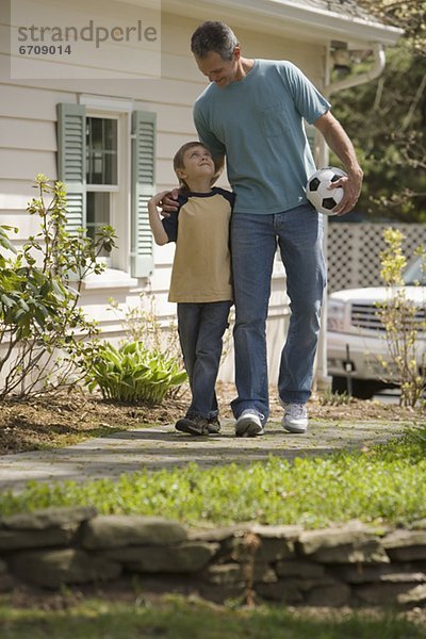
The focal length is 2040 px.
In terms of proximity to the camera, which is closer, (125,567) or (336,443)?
(125,567)

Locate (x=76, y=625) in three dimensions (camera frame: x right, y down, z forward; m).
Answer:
(-0.44, 0.99, 6.60)

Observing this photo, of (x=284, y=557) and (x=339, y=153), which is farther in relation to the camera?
(x=339, y=153)

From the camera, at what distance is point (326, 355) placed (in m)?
21.0

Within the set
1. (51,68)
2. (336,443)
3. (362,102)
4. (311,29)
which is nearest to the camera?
(336,443)

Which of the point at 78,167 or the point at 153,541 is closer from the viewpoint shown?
the point at 153,541

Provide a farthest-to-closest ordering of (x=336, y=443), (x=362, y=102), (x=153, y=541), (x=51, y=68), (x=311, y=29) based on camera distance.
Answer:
(x=362, y=102) > (x=311, y=29) > (x=51, y=68) > (x=336, y=443) > (x=153, y=541)

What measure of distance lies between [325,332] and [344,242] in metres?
9.61

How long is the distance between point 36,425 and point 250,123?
6.94ft

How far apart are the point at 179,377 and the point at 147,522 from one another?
6.36 metres

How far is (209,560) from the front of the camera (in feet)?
24.5

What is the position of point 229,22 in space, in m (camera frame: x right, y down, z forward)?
(0.15, -2.65, 18.19)

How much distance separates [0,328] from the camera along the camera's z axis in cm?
1327

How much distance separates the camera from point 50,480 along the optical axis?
8.61 metres

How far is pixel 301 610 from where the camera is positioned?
24.8ft

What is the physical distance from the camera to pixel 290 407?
11.7 metres

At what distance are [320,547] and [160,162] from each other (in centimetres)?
983

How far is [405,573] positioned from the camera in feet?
26.4

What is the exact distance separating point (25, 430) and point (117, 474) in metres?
2.45

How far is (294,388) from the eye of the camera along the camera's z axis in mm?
11713

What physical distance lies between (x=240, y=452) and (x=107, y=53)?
651cm

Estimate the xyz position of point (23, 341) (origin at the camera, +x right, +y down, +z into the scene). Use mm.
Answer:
(-1183, 137, 12744)

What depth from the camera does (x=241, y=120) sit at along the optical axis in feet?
36.8
